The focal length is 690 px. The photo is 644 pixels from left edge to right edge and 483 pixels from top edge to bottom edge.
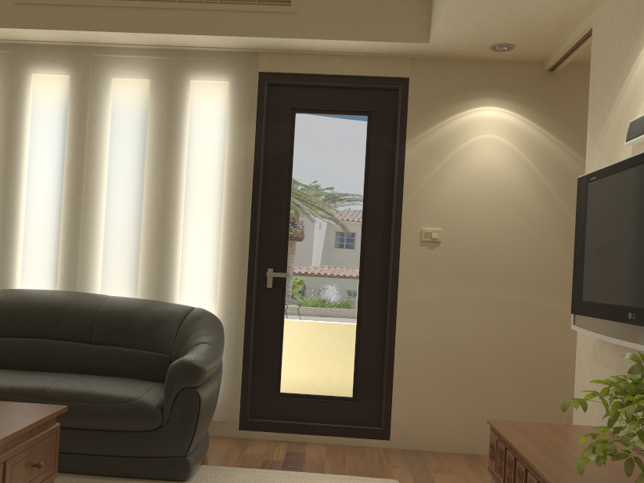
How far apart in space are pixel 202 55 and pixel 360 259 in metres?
1.75

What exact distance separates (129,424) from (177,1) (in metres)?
2.63

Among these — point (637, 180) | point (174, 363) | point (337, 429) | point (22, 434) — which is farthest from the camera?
point (337, 429)

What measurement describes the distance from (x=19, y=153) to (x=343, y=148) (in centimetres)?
222

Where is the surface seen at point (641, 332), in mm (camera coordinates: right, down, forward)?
(1229, 350, 2710)

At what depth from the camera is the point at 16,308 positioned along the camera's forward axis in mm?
4260

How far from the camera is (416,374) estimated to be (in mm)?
4598

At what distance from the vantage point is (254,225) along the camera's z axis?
466cm

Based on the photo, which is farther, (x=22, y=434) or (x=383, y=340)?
(x=383, y=340)

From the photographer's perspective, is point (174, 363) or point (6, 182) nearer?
point (174, 363)

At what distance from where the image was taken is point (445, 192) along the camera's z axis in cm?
465

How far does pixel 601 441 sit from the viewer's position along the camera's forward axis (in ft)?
6.75

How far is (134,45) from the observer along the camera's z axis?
4676 mm

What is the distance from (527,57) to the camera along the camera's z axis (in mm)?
4576

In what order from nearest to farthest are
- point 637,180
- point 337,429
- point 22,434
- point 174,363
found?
1. point 22,434
2. point 637,180
3. point 174,363
4. point 337,429

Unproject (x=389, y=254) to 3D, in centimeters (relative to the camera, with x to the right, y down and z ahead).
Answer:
(45, 9, 466)

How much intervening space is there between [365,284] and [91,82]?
2314 mm

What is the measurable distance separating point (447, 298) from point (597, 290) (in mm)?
1533

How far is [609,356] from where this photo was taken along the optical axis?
3250mm

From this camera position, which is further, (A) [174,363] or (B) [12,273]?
(B) [12,273]

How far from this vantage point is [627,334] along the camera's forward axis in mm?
2835

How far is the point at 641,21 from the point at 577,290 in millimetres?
1244

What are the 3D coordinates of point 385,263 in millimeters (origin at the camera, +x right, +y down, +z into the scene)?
(423, 147, 4658)
